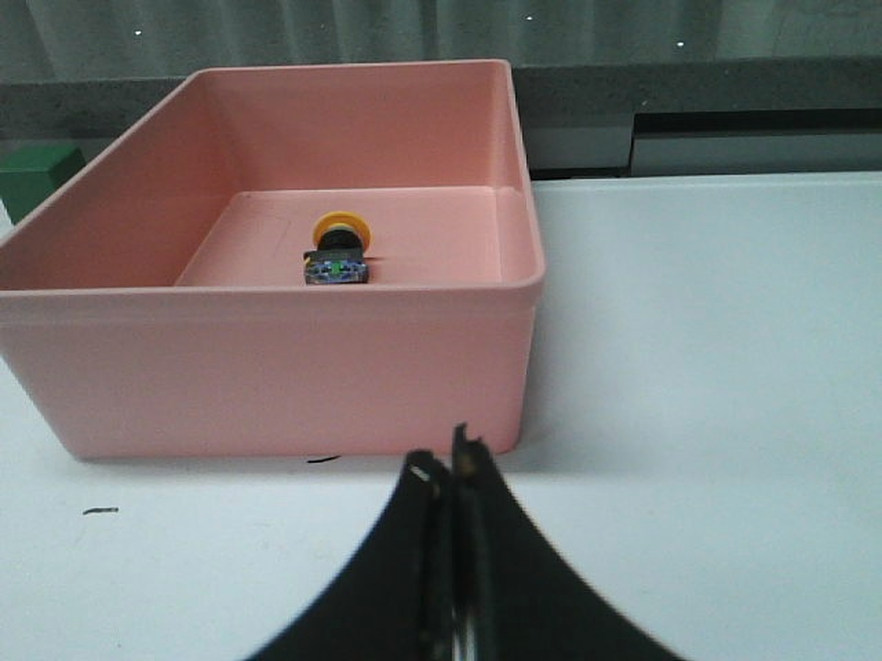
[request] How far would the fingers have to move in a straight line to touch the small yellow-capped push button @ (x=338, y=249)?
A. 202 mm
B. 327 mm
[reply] B
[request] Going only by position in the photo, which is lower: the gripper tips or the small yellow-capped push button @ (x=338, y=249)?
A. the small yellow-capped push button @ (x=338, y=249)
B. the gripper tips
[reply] B
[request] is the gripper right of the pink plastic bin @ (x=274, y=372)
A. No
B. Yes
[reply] B
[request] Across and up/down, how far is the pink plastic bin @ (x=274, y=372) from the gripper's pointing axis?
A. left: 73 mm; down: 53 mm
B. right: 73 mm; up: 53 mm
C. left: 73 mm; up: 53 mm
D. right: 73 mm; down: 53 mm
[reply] A
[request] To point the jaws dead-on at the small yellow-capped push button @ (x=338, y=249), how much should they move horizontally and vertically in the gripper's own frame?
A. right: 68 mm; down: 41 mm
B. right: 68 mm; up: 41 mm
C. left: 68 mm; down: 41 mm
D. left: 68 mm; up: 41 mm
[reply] C
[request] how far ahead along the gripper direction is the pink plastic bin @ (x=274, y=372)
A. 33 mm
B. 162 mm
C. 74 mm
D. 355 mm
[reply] B
